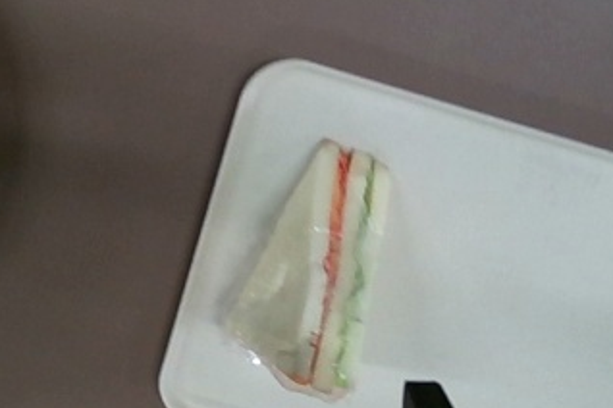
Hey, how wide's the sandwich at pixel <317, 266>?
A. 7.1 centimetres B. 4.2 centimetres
A. 7.1 centimetres

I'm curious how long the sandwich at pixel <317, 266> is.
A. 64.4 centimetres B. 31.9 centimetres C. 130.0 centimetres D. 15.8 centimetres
D. 15.8 centimetres

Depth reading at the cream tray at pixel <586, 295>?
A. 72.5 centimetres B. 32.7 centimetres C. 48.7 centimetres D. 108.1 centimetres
C. 48.7 centimetres

